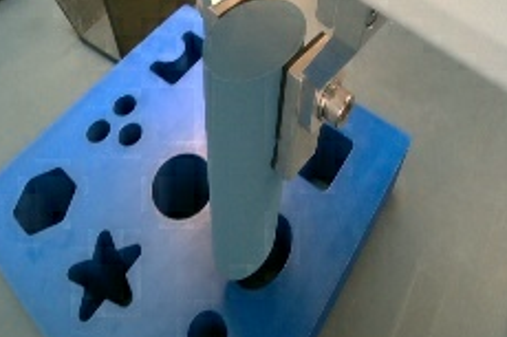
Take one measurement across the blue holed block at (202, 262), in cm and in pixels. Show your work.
Physical size ≈ 23.4 cm
Opposite edges: (19, 156), (318, 330)
Size in the image = sqrt((318 - 19)^2 + (330 - 156)^2) = 346 px
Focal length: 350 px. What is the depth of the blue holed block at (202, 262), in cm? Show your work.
Depth = focal length * physical size / size in the image = 350 * 23.4 / 346 = 23.7 cm
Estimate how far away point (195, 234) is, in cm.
22.0
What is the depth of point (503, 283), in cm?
24.4
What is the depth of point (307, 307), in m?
0.19
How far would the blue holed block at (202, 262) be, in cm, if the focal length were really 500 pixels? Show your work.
Depth = focal length * physical size / size in the image = 500 * 23.4 / 346 = 33.8 cm
